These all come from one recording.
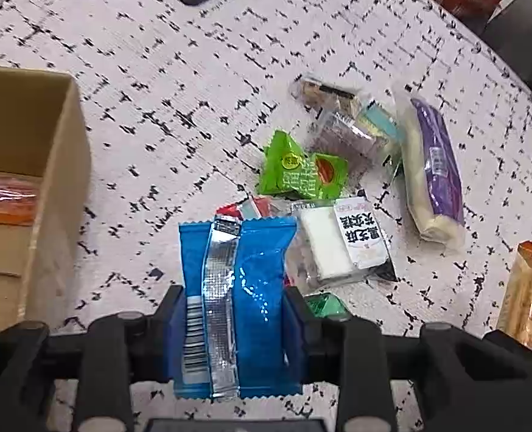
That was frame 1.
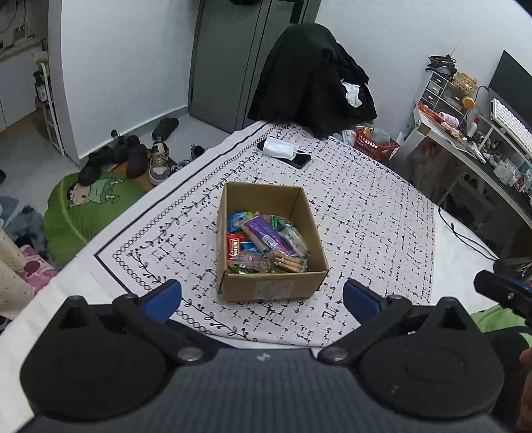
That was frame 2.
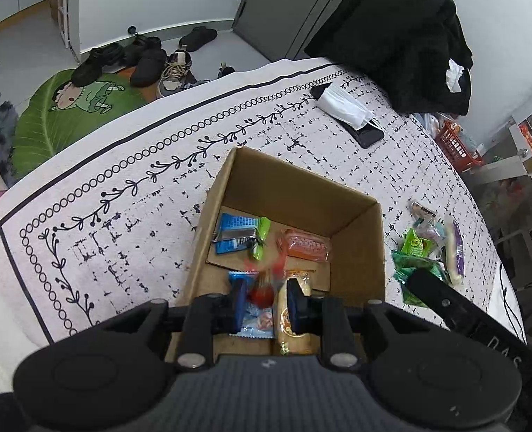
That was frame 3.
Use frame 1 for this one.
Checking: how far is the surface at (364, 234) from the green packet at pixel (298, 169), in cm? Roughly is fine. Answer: 6
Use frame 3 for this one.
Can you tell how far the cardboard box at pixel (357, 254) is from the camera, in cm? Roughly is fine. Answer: 26
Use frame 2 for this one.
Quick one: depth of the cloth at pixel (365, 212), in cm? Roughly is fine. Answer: 62
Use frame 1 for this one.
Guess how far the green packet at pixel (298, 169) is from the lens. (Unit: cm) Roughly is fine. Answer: 30
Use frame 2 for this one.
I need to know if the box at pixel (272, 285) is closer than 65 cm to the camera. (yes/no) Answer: Yes
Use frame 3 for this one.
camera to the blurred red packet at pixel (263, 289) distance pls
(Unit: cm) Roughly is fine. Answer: 25
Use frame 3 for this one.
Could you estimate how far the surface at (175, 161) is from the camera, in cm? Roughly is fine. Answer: 30
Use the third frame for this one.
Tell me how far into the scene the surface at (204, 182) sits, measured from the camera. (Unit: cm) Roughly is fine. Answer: 31
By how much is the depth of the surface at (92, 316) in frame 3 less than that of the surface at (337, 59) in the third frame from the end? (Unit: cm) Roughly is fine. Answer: 20
